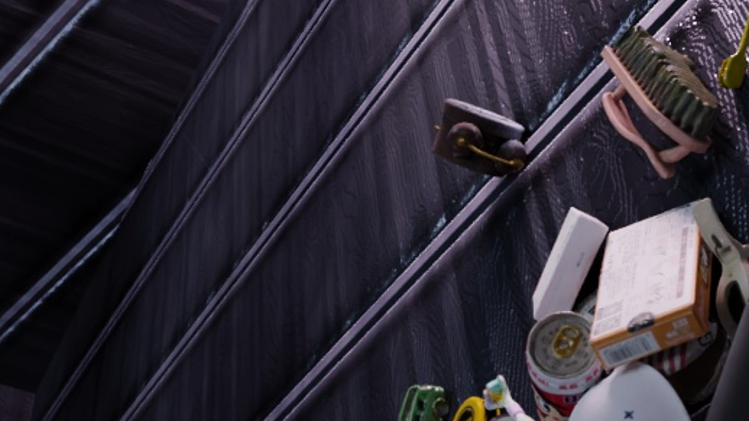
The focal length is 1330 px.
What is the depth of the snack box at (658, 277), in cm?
90.6
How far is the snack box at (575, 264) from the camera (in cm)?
104.2
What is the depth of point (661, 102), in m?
0.99
